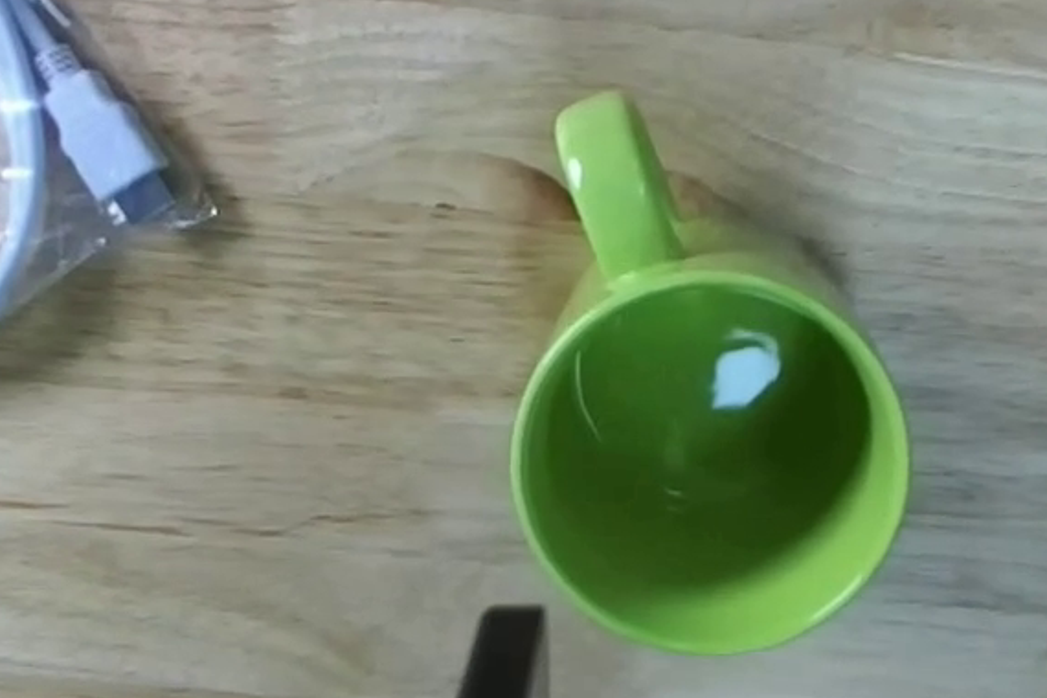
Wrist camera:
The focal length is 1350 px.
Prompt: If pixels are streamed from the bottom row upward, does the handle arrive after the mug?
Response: yes

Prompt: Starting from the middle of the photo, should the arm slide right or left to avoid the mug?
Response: left

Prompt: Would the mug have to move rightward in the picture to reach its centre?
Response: no

